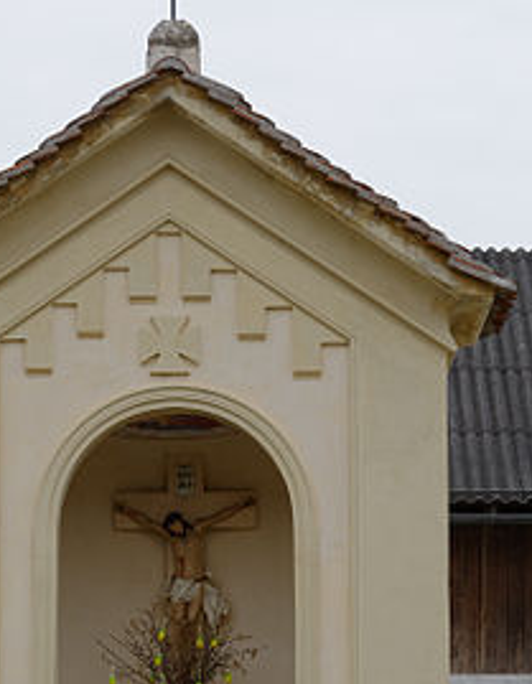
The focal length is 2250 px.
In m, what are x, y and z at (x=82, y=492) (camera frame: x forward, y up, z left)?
(16.14, -1.08, 1.32)

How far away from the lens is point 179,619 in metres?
15.6

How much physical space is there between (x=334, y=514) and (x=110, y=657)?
2.82 meters

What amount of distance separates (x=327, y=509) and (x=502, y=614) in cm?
529

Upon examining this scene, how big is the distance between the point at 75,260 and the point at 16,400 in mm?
949

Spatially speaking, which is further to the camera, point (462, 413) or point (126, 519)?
point (462, 413)

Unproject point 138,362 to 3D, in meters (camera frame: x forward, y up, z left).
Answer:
(14.07, -0.13, 0.80)

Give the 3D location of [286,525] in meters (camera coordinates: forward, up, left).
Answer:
(16.11, -1.31, -0.15)

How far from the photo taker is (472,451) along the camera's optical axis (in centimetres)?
1935

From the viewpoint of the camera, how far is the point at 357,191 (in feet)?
45.4

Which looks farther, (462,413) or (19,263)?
(462,413)

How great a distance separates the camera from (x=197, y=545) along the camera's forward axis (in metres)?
16.0

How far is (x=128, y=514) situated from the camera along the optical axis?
16.0 meters

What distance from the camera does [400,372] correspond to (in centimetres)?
1401

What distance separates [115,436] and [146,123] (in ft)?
9.32

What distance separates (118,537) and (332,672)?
9.33ft

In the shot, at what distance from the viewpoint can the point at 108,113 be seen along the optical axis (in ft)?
45.3

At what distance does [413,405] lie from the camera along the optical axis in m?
14.0

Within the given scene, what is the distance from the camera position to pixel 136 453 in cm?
1617

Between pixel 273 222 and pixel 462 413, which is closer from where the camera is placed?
pixel 273 222

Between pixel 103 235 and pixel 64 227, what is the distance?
24 centimetres
